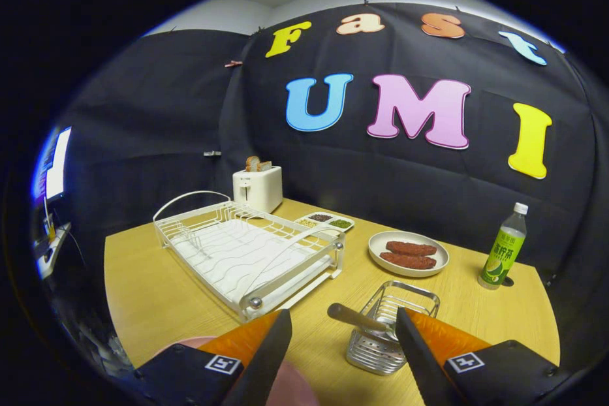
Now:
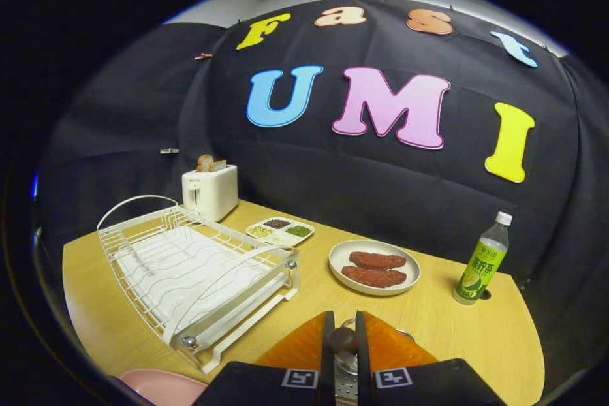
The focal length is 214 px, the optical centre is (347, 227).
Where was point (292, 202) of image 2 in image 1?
[333, 199]
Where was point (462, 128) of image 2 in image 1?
[484, 129]
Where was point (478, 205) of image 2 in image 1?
[503, 201]
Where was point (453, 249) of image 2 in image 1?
[480, 241]
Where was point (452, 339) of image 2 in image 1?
[475, 318]
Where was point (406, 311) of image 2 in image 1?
[435, 291]
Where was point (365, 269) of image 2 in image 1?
[400, 255]
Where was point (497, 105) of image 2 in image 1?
[516, 105]
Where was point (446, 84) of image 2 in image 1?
[467, 88]
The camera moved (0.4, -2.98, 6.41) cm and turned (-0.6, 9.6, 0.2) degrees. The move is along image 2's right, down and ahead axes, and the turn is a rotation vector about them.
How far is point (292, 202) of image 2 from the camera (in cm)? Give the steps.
Match in image 1: (333, 199)
Lens distortion: small
Without the rotation = (333, 199) rotated by (0.6, -9.6, -0.2) degrees = (296, 196)
Disparity in y = 196 − 202 = -6 px, too small to triangulate
Estimated depth ≈ 72.0 cm
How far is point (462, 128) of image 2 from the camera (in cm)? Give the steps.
Match in image 1: (484, 129)
Lens distortion: too large to triangulate
Estimated depth ≈ 50.5 cm
